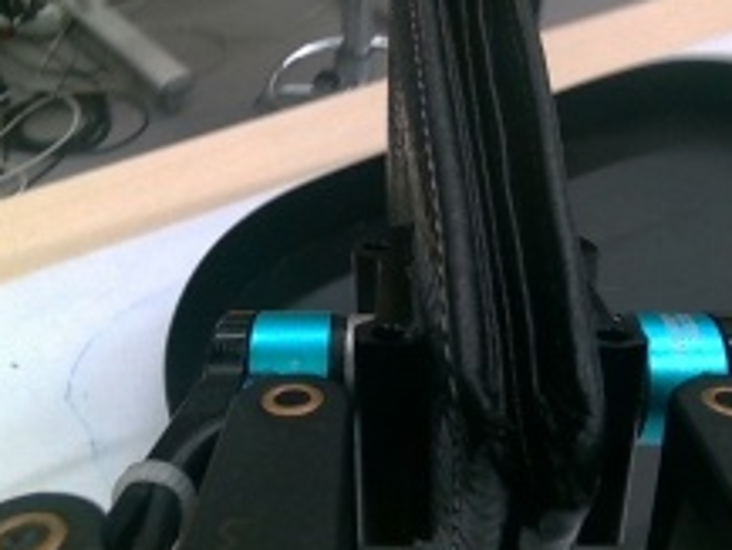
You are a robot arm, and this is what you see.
How far away from the viewer does the surface at (156, 190) sit?
Close to 12.3in.
How far away from the viewer does the surface at (251, 190) sit?
Close to 12.5in.
How far away from the viewer does the surface at (231, 261) sit?
Close to 9.3in.
How far away from the viewer does the surface at (116, 48) sit?
Close to 61.3in.
